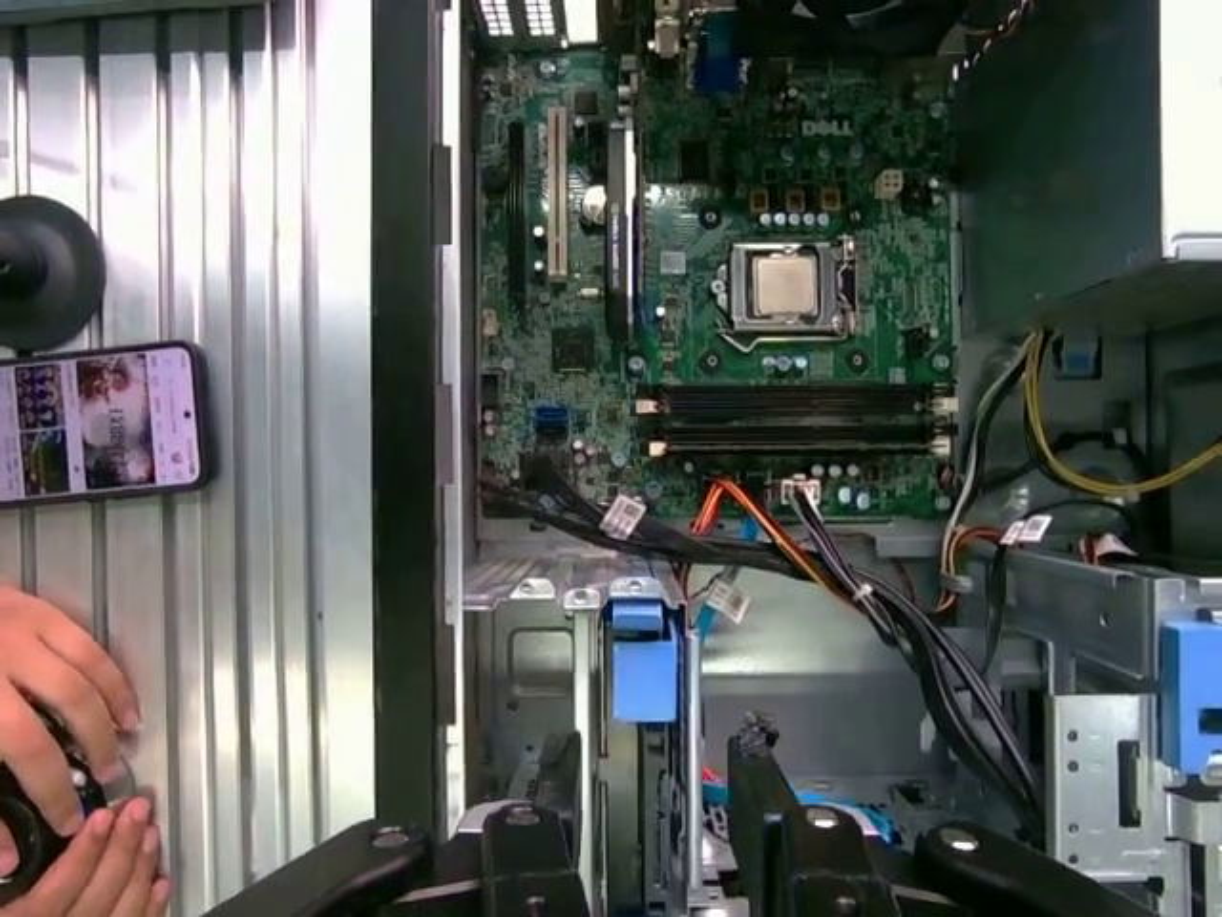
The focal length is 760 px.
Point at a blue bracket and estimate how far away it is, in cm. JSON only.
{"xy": [642, 631], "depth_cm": 25.1}
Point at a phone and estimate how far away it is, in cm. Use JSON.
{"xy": [100, 425], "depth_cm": 39.6}
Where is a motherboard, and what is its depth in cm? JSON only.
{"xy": [718, 230], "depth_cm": 38.8}
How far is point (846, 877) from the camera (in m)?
0.093
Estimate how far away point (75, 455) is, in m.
0.397
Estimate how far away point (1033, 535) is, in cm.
31.0
